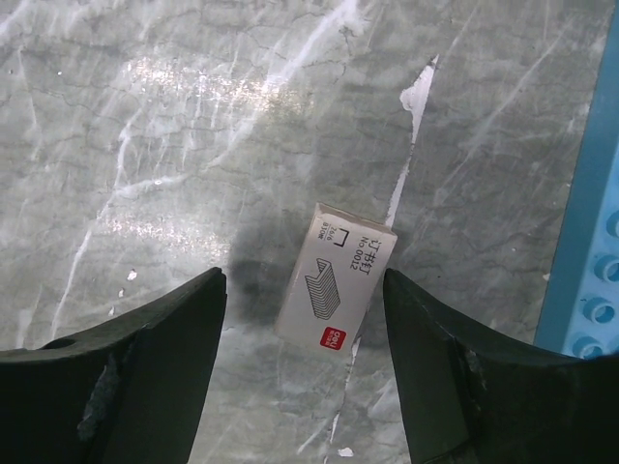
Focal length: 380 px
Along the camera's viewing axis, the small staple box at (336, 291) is 5.6 in out.
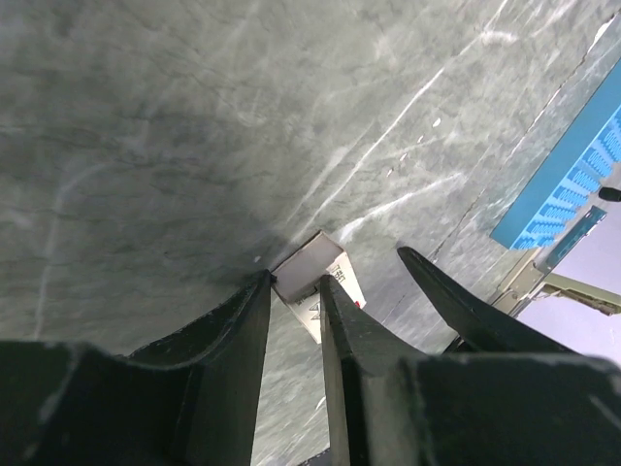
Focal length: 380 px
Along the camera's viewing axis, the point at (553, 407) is 1.2 in out.
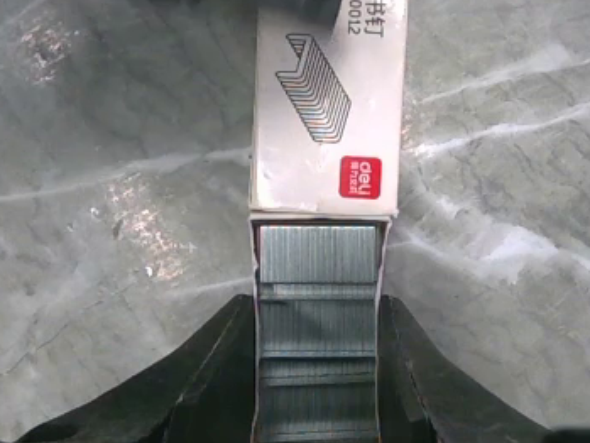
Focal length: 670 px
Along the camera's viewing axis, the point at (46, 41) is 6.2 in out.
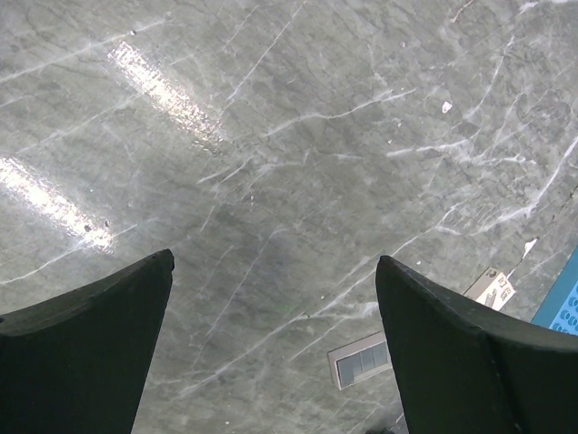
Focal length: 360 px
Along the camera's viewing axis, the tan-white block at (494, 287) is 13.1 in out.
